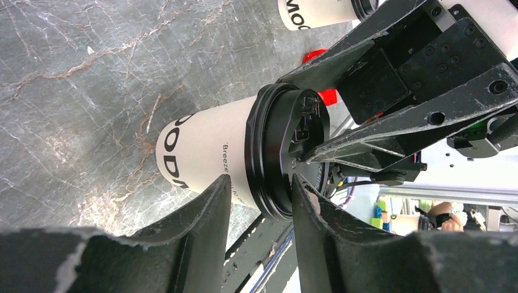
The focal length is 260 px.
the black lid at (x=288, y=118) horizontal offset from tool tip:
Right 16 millimeters.
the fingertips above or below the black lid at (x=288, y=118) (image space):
Below.
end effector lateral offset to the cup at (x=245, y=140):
Left 8 millimeters.
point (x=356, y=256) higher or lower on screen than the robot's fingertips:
Lower.
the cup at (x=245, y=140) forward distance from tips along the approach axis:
13 millimeters.
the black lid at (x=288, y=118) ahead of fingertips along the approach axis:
21 millimeters.
